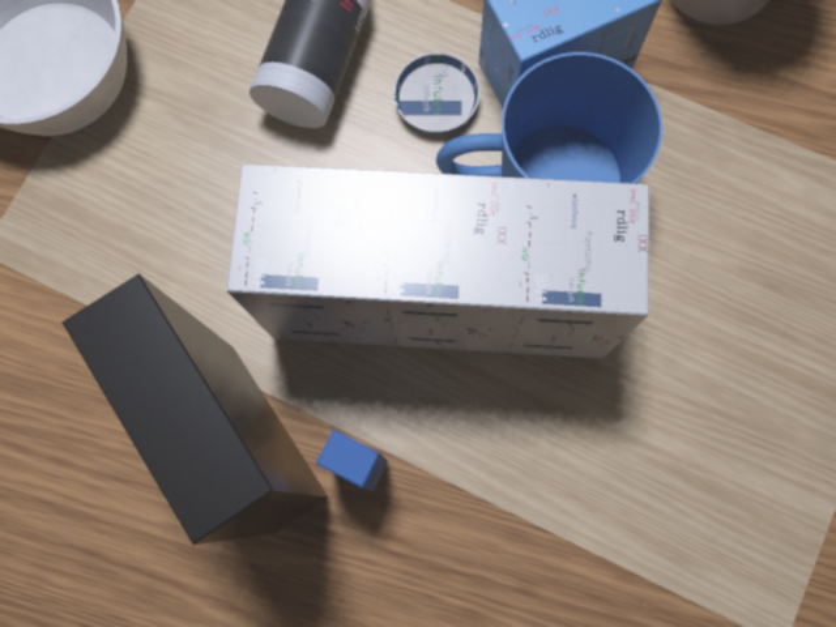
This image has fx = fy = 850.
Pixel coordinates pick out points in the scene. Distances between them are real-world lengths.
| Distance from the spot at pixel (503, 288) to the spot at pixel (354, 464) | 0.116m |
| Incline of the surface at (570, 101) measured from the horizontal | 86° |
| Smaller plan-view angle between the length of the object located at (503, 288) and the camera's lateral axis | 4° |
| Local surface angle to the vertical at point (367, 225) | 90° |
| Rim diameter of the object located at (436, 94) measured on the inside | 0.052m |
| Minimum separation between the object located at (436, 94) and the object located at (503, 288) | 0.070m |
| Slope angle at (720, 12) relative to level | 82° |
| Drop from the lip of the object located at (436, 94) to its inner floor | 0.008m |
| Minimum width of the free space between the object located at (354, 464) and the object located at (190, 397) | 0.010m |
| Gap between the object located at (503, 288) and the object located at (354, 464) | 0.057m |
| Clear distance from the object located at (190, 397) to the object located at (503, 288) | 0.022m |
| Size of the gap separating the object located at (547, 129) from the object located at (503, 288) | 0.004m |
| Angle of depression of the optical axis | 77° |
